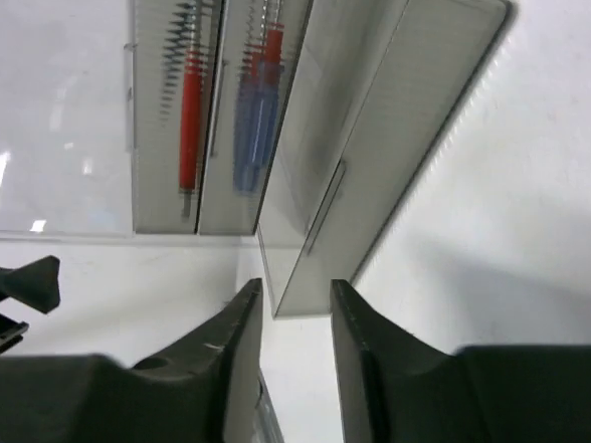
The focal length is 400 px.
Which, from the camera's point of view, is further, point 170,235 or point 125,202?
point 125,202

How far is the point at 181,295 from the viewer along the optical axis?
0.85m

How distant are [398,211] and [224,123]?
132 mm

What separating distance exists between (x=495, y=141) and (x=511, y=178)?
20 mm

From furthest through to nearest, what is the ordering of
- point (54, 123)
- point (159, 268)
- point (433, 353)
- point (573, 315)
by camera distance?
point (159, 268)
point (54, 123)
point (573, 315)
point (433, 353)

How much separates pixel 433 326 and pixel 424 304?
0.51 inches

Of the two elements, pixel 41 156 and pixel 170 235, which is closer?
pixel 170 235

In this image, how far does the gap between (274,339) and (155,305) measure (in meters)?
0.46

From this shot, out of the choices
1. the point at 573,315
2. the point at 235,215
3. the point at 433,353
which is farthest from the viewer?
the point at 235,215

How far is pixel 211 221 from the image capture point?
328 millimetres

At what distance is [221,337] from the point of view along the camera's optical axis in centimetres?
9.0

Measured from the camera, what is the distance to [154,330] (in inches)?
33.88

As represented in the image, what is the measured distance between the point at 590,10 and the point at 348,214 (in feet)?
0.47

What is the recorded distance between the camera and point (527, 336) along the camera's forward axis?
0.15m

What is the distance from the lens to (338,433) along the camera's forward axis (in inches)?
11.92

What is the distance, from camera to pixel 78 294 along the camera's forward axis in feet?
2.60

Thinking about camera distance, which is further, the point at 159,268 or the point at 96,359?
the point at 159,268

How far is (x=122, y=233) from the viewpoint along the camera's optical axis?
0.77 m

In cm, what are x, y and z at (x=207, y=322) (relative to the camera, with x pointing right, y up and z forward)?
(-2.3, -2.6, 10.1)

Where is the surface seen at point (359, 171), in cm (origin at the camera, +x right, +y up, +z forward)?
(3.5, 2.8, 21.9)

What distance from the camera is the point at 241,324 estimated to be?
0.10m

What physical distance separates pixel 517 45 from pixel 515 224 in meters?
0.07

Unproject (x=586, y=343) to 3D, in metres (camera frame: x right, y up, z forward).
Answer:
(0.099, -0.042, 0.132)
